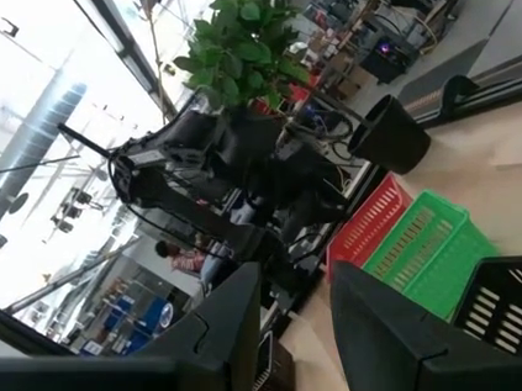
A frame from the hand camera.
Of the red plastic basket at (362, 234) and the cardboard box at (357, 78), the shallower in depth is the red plastic basket.
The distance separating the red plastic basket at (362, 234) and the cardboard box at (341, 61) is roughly 3.585 m.
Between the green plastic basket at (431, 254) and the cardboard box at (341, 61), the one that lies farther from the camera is the cardboard box.
